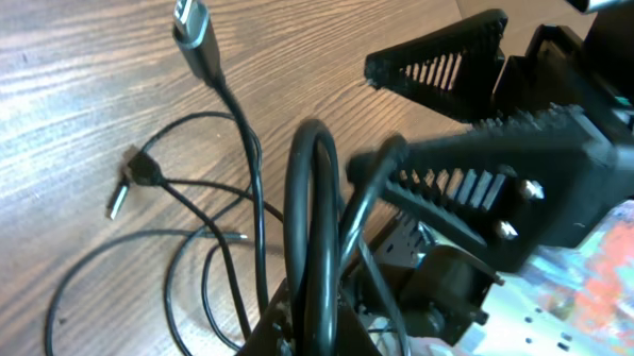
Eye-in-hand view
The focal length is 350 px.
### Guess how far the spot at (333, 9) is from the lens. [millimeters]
approx. 483 millimeters

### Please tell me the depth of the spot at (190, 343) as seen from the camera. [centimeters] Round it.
approx. 32 centimeters

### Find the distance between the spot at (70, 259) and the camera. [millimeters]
approx. 272 millimeters

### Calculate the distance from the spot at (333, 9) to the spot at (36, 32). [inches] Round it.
approx. 14 inches

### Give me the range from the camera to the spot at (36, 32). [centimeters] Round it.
approx. 27 centimeters

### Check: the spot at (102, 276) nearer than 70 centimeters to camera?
yes

